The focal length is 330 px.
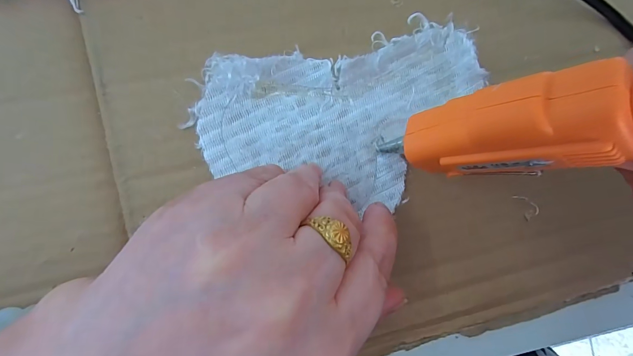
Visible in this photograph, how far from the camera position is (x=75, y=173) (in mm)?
157

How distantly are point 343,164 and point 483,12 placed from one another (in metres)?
0.117

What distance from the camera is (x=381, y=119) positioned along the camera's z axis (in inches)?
6.60

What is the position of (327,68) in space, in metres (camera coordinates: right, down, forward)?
(0.006, -0.054, 0.164)

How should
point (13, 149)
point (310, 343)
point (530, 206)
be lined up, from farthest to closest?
1. point (530, 206)
2. point (13, 149)
3. point (310, 343)

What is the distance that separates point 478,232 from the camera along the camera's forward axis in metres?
0.174

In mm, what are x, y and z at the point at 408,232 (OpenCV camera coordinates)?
(48, 28, 170)

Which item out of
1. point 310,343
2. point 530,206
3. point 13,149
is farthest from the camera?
point 530,206

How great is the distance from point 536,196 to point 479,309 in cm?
6.8

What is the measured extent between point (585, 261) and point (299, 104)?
0.180m

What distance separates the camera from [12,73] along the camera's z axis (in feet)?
0.513

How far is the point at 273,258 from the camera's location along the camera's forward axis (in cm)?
8.9

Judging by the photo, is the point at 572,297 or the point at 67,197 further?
the point at 572,297

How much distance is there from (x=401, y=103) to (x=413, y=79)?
1.4 centimetres

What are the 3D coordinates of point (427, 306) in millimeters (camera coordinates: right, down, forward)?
(57, 66, 170)

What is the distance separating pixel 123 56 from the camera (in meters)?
0.160

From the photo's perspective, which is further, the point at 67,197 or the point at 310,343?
the point at 67,197

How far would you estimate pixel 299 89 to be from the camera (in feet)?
0.538

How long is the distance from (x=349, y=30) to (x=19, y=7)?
153 millimetres

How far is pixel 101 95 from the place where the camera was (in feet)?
0.523

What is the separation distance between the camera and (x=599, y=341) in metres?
1.048

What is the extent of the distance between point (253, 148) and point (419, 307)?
0.117m

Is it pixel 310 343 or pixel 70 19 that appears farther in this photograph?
pixel 70 19
